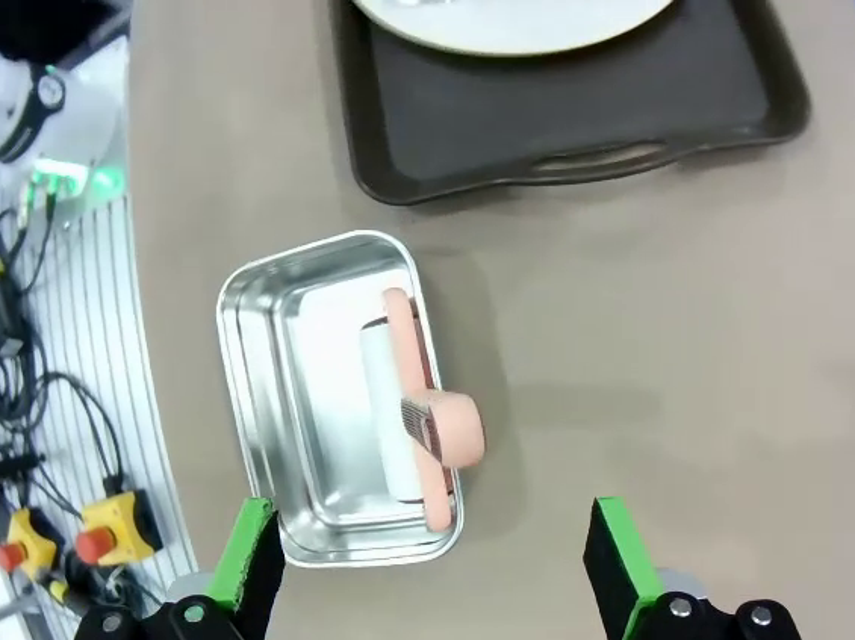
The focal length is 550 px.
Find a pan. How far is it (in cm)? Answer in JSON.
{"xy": [286, 394], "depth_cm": 35.6}
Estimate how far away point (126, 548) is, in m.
0.531
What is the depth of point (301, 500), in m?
0.350
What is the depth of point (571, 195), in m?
0.314
